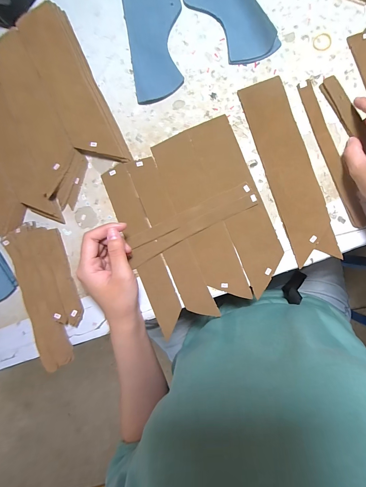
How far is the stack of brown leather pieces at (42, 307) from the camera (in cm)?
33.1
